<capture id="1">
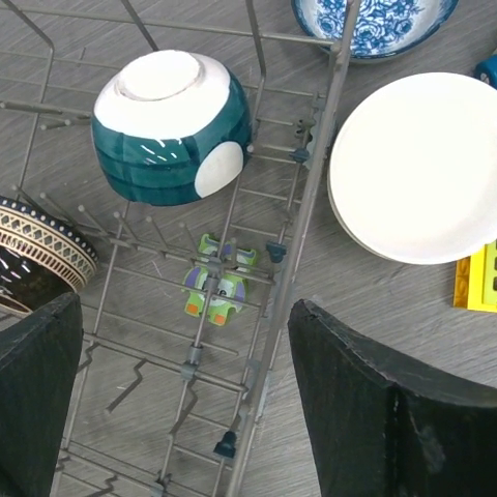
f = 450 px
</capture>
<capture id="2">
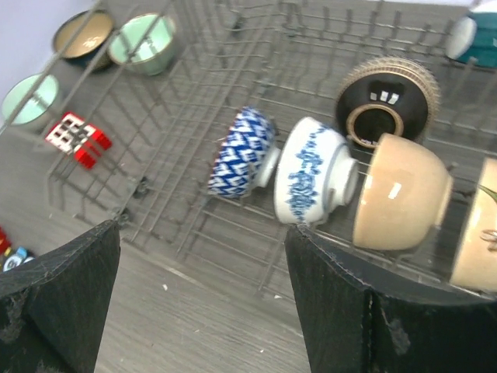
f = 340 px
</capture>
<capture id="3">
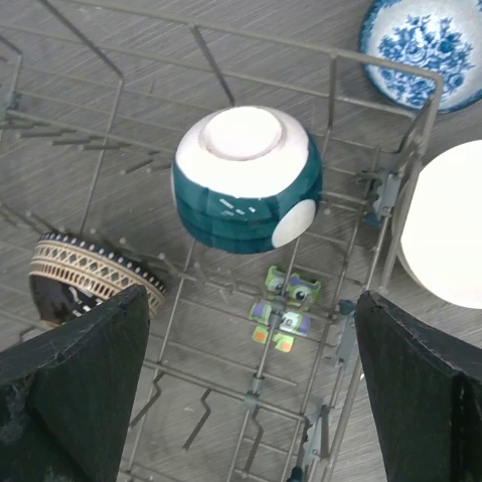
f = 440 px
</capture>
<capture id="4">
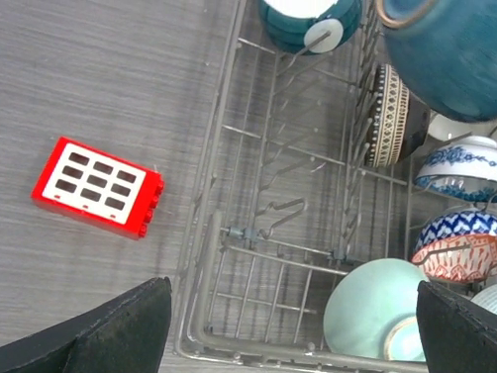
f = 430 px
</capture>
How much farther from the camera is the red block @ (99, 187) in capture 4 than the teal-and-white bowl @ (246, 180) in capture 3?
116 millimeters
